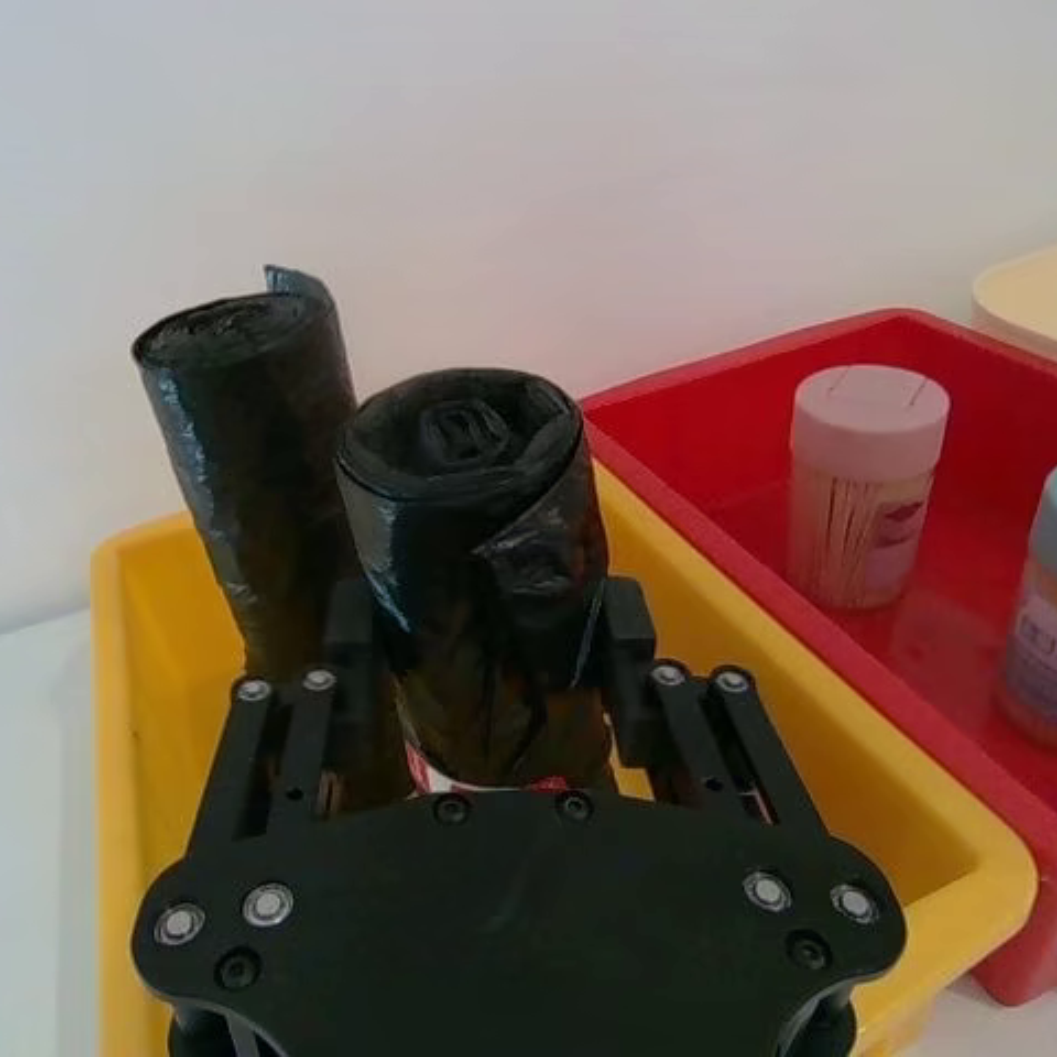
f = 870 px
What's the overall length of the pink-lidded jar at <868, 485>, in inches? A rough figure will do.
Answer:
4in.
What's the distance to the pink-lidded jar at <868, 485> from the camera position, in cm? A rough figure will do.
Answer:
32cm.
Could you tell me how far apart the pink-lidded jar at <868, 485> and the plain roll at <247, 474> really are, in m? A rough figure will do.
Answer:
0.23m.
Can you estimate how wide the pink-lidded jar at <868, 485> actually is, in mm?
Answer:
50mm.
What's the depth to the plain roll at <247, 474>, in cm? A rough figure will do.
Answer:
21cm.
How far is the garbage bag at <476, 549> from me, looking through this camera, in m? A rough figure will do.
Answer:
0.16m.
